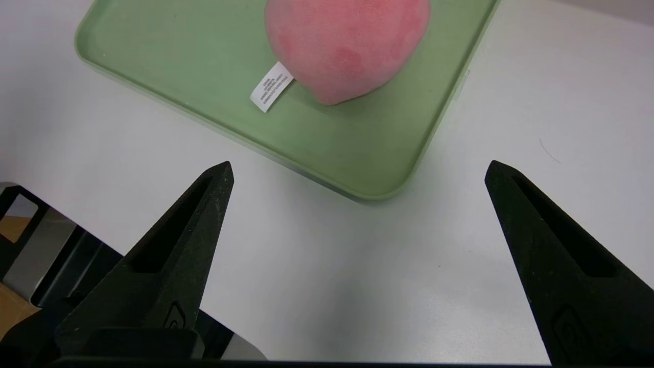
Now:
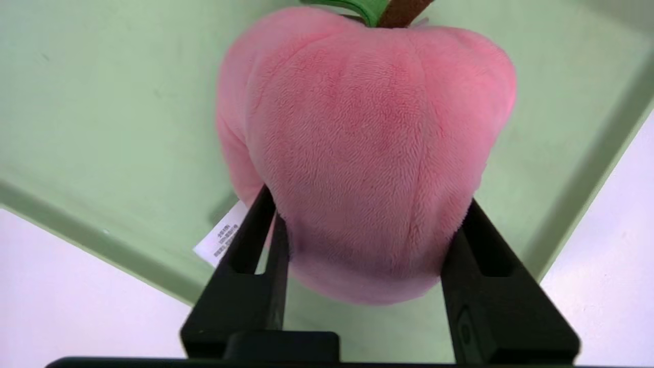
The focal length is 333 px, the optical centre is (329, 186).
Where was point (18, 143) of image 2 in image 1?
[147, 59]
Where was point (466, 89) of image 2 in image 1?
out of view
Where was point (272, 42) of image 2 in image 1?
out of view
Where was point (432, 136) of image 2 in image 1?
out of view
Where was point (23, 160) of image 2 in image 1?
[148, 68]
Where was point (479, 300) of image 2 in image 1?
on the gripper
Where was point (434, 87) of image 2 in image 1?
out of view
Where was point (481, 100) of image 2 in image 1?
out of view
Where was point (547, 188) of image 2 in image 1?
[453, 59]
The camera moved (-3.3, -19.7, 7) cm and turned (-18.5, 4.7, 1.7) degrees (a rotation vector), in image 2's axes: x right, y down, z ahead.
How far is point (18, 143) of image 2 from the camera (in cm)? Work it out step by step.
Match in image 1: (147, 59)
Lens distortion: small
Without the rotation = (147, 59) rotated by (18.5, -4.7, -1.7) degrees = (58, -92)
Shift in y = -92 − 143 = -235 px
Pixels from centre = -92 − 186 = -278 px
Depth = (focal length × move down − pixels from centre × move ahead) ÷ shift = (333 × (-19.7) − (-278) × 7) ÷ (-235) = (-6560.1 − (-1946)) ÷ (-235) = -4614.1 ÷ (-235) = 19.6 cm
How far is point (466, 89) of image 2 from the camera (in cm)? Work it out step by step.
Match in image 1: out of view, so can't triangulate
Estimated depth ≈ 8.9 cm
